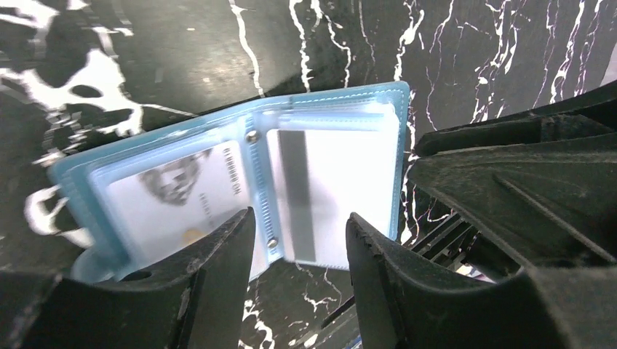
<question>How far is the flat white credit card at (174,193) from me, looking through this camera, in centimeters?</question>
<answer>Approx. 13.2 centimeters</answer>
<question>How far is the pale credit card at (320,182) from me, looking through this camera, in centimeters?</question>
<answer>Approx. 16.3 centimeters</answer>
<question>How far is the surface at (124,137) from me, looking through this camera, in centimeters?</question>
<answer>Approx. 12.4 centimeters</answer>
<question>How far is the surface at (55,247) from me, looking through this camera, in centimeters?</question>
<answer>Approx. 12.8 centimeters</answer>
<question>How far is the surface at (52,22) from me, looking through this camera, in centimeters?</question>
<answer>Approx. 9.9 centimeters</answer>
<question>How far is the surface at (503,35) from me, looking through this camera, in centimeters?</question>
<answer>Approx. 23.5 centimeters</answer>
